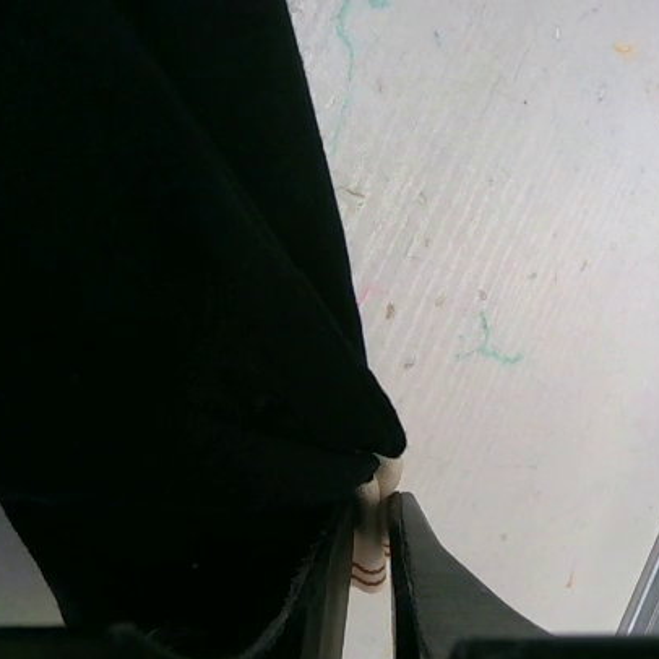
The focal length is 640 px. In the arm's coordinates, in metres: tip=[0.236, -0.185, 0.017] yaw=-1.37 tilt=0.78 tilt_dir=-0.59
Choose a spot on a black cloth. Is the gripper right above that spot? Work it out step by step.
Black cloth: at (122, 353)
Spot straight below the gripper: (370, 499)
Offset right in the image ≈ -0.049 m
Offset up in the image ≈ 0.042 m
Image right, in the arm's axes = (cos(yaw), sin(yaw)) = (cos(-1.37), sin(-1.37)) = (0.199, -0.980)
Image up, in the arm's axes = (-sin(yaw), cos(yaw)) = (0.980, 0.199)
Move = offset right × image right + offset up × image up = -0.049 × (0.199, -0.980) + 0.042 × (0.980, 0.199) = (0.031, 0.056) m
Goal = tip + move = (0.236, -0.185) + (0.031, 0.056) = (0.267, -0.129) m
Distance to move = √(0.031² + 0.056²) = 0.064 m
Lined up (within 0.02 m)? 0.064 ≥ 0.02, so no
